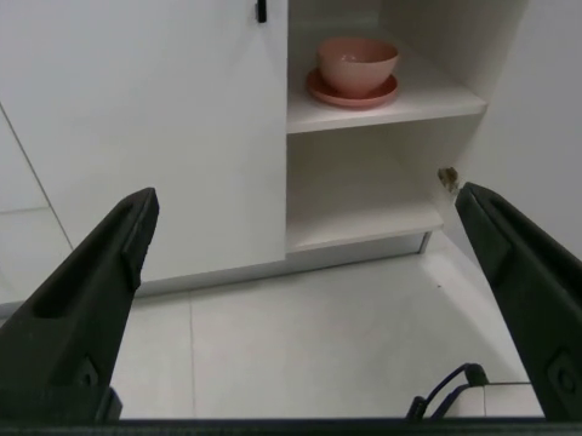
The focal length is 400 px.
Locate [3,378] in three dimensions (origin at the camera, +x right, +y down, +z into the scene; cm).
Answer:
(-4.8, 2.7, 6.4)

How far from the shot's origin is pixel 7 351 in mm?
68

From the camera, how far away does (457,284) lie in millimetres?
896

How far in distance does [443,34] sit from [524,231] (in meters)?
0.818

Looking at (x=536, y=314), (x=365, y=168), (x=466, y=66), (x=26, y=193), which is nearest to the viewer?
(x=536, y=314)

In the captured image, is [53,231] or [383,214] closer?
[53,231]

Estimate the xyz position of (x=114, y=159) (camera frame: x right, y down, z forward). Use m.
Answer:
(-0.266, -0.088, 0.592)

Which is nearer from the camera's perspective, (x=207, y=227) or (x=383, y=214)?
(x=207, y=227)

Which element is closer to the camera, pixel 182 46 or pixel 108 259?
pixel 108 259

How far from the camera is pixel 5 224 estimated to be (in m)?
0.626

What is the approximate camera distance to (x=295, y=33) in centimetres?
93.9

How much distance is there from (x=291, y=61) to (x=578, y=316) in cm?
83.0

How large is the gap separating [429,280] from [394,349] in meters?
0.199

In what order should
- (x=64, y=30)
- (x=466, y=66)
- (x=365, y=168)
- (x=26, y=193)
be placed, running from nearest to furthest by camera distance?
(x=64, y=30)
(x=26, y=193)
(x=466, y=66)
(x=365, y=168)

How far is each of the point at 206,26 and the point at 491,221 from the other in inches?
19.32

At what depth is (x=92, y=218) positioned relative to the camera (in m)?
0.646

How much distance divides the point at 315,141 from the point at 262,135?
46.3cm

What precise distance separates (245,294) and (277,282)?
0.076 meters

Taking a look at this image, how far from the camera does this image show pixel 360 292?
0.872 metres

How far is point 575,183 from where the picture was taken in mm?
591

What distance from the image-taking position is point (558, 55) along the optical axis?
575 millimetres

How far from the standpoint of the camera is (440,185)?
86.3 cm

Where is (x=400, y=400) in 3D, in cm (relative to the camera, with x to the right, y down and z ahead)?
(19.5, 32.7, 71.1)
